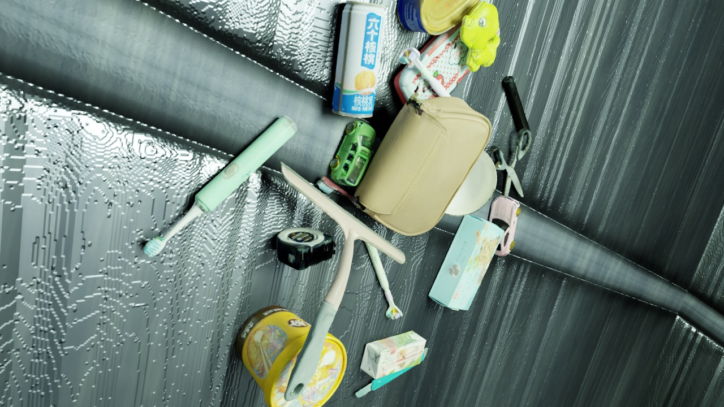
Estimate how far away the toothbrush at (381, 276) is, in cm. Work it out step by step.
Opposite edges: (365, 242), (396, 319)
True span across the line of sight ≈ 13.5 cm
Span in the image = √((396 − 365)² + (319 − 242)²) = 83 px
Focal length ≈ 520 px
Distance = focal length × true span ÷ span in the image = 520 × 13.5 ÷ 83 = 84.6 cm
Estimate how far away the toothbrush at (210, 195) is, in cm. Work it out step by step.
Opposite edges: (147, 255), (292, 121)
True span across the line of sight ≈ 22.7 cm
Span in the image = √((292 − 147)² + (255 − 121)²) = 197 px
Distance = focal length × true span ÷ span in the image = 520 × 22.7 ÷ 197 = 59.9 cm
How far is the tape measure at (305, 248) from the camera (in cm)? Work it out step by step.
Opposite edges: (275, 248), (335, 248)
True span across the line of sight ≈ 7.8 cm
Span in the image = 335 − 275 = 60 px
Distance = focal length × true span ÷ span in the image = 520 × 7.8 ÷ 60 = 67.6 cm
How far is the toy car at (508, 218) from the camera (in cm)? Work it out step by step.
Opposite edges: (507, 196), (496, 255)
True span across the line of sight ≈ 11.6 cm
Span in the image = √((507 − 496)² + (255 − 196)²) = 60 px
Distance = focal length × true span ÷ span in the image = 520 × 11.6 ÷ 60 = 100.5 cm
